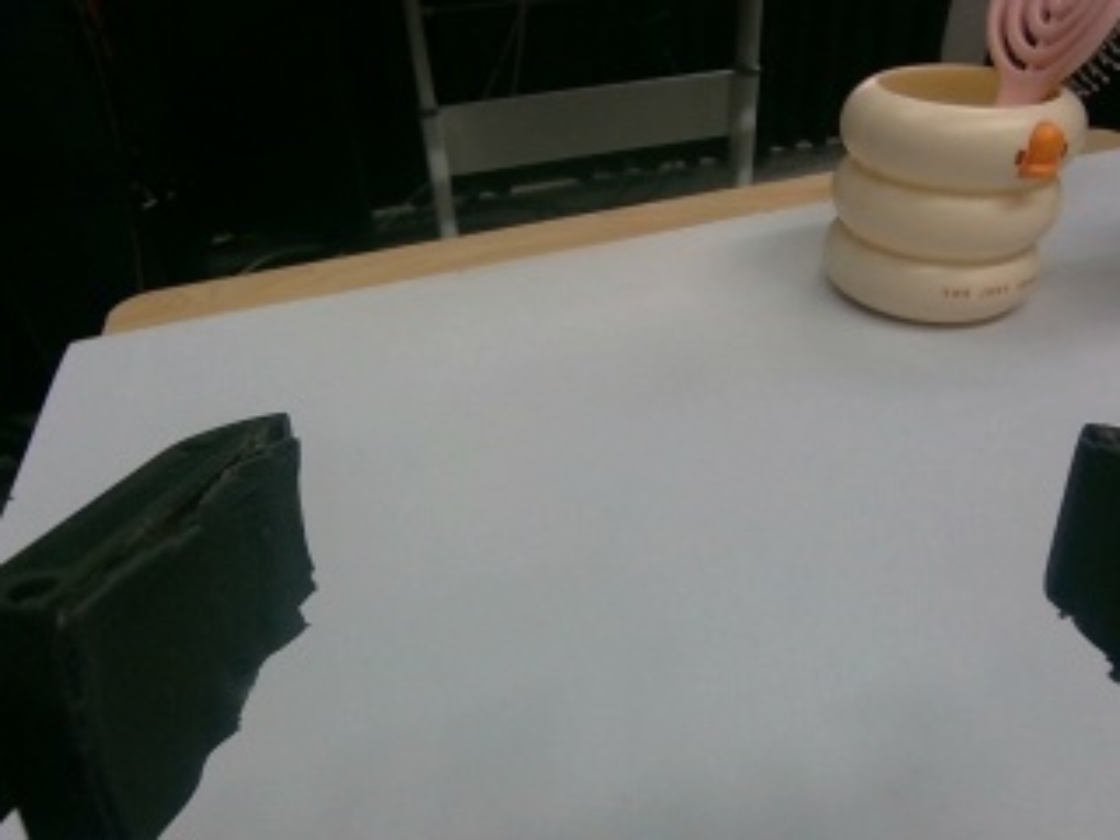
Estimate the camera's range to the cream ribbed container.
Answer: 31.2 cm
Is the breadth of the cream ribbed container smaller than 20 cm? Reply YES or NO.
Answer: YES
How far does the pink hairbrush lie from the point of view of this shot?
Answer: 31.1 cm
